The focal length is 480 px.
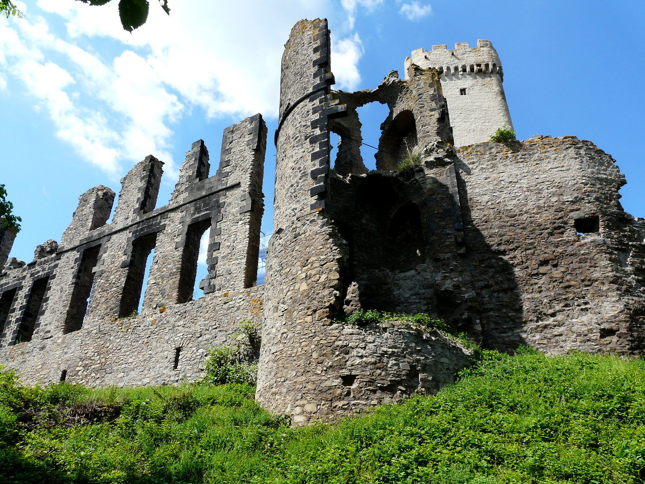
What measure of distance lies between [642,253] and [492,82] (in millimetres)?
17862

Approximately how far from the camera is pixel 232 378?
966 cm

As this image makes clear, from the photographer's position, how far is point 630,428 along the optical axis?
17.5ft

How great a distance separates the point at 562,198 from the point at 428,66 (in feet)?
58.6

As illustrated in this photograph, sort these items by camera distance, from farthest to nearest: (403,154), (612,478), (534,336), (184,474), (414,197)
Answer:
(403,154)
(414,197)
(534,336)
(184,474)
(612,478)

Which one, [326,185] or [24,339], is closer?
[326,185]

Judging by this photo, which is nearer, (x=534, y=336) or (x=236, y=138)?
(x=534, y=336)

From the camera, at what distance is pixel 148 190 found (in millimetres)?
15664

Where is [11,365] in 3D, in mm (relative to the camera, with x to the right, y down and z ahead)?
(-9599, 3827, 14742)

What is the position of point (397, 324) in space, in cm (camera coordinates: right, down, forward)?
(121, 134, 776)

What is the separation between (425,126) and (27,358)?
45.0 ft

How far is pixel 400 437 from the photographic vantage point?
5.93 m

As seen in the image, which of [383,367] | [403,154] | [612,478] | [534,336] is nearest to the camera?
[612,478]

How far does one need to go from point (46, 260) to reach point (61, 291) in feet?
7.06

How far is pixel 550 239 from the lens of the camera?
10469 mm

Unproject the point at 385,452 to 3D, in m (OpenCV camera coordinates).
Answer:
(0.76, 2.53, 5.75)

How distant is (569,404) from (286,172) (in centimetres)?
709

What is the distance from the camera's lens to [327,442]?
6.32 meters

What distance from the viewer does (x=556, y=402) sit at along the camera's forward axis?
6.27 meters

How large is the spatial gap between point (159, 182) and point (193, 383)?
8.36 meters

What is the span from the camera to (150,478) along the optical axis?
18.7ft

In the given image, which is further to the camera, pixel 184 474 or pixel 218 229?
pixel 218 229

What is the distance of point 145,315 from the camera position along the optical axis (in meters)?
12.4
